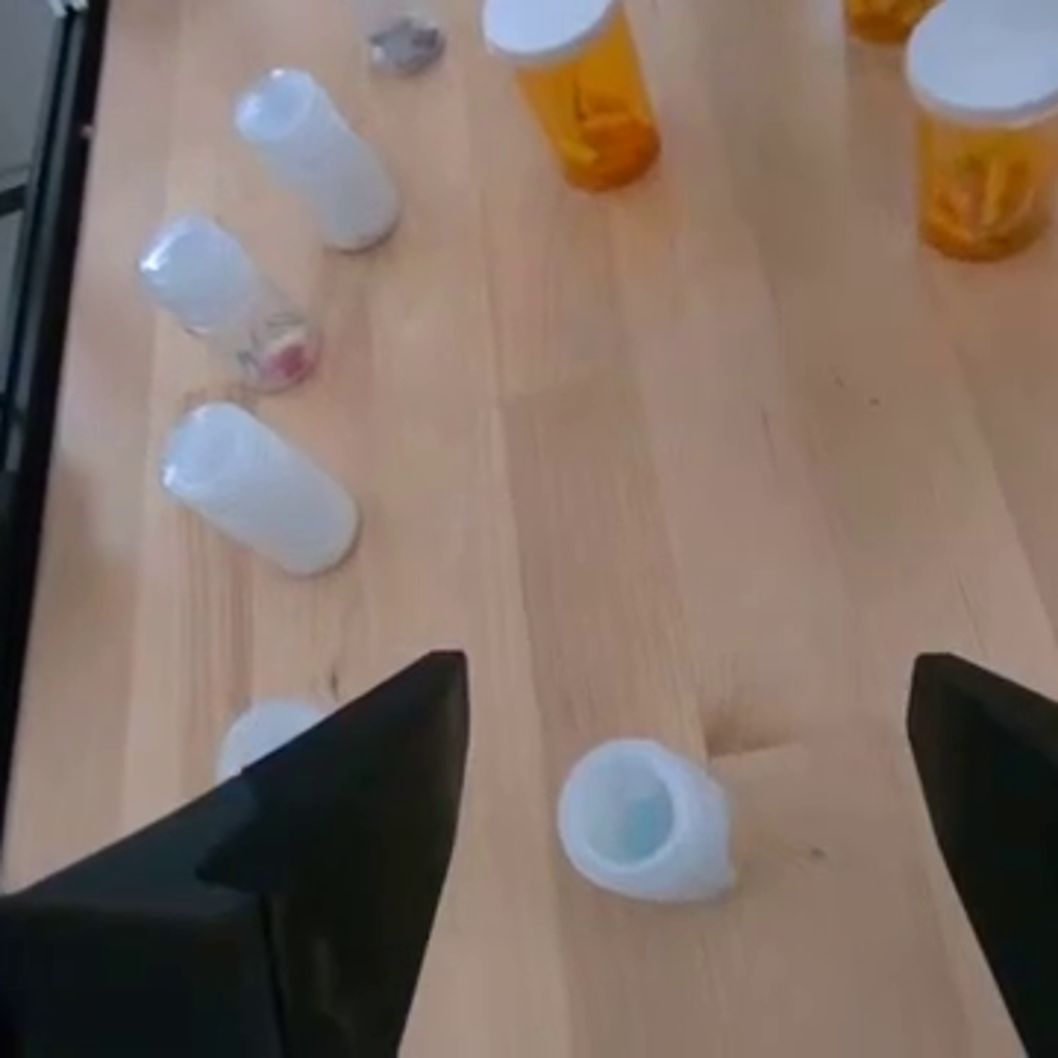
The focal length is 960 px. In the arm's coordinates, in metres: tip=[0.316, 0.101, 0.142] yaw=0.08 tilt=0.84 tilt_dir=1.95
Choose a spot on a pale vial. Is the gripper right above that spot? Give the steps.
Pale vial: pixel (642, 818)
Spot straight below the gripper: (841, 845)
Gap right in the picture ~ -0.035 m
Gap up in the picture ~ 0.001 m
Picture right, in the arm's axes = (cos(yaw), sin(yaw)) = (cos(0.08), sin(0.08)) = (0.997, 0.080)
Picture up, in the arm's axes = (-sin(yaw), cos(yaw)) = (-0.080, 0.997)
Move = gap right * picture right + gap up * picture up = -0.035 * (0.997, 0.080) + 0.001 * (-0.080, 0.997) = (-0.035, -0.002) m
New position = tip + move = (0.316, 0.101) + (-0.035, -0.002) = (0.281, 0.099) m
Distance to move = sqrt((-0.035)**2 + (-0.002)**2) = 0.035 m
Lined up (within 0.02 m)? 0.035 >= 0.02, so no
